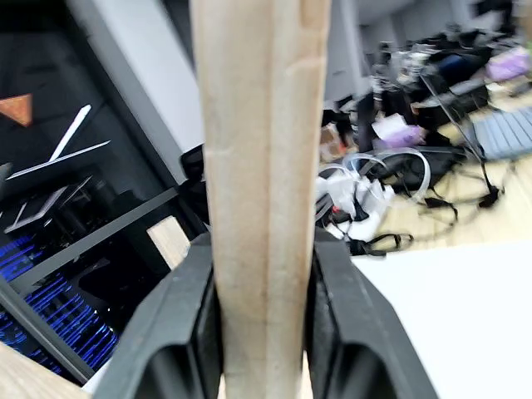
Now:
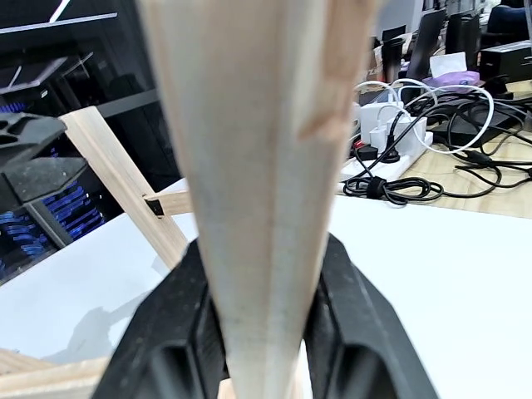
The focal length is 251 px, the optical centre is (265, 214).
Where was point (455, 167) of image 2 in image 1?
[418, 214]
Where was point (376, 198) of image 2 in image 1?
[359, 254]
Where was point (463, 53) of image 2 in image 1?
[398, 115]
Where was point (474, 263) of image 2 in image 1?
[453, 301]
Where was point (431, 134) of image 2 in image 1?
[390, 188]
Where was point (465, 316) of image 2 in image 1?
[457, 354]
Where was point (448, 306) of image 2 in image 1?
[441, 348]
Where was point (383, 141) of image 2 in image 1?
[351, 206]
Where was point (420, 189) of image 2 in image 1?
[394, 241]
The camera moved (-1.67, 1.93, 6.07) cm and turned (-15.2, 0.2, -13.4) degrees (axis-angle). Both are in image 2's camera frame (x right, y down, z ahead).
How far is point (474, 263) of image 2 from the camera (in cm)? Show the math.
In image 1: (453, 301)
Lens distortion: small
Without the rotation = (453, 301) rotated by (15.2, -0.2, 13.4) degrees = (422, 269)
Disparity in x = 422 - 474 = -52 px
Pixels from centre = 422 - 265 = 157 px
Depth = (focal length · move right - pixels from centre · move ahead) / disparity = (251 · (-1.67) - 157 · 6.07) / (-52) = (-419.17 - 952.99) / (-52) = -1372.16 / (-52) = 26.4 cm
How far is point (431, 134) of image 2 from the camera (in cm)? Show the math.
In image 1: (390, 188)
Lens distortion: small
Without the rotation = (390, 188) rotated by (15.2, -0.2, 13.4) degrees = (406, 150)
Disparity in x = 406 - 431 = -25 px
Pixels from centre = 406 - 265 = 141 px
Depth = (focal length · move right - pixels from centre · move ahead) / disparity = (251 · (-1.67) - 141 · 6.07) / (-25) = (-419.17 - 855.87) / (-25) = -1275.04 / (-25) = 51.0 cm
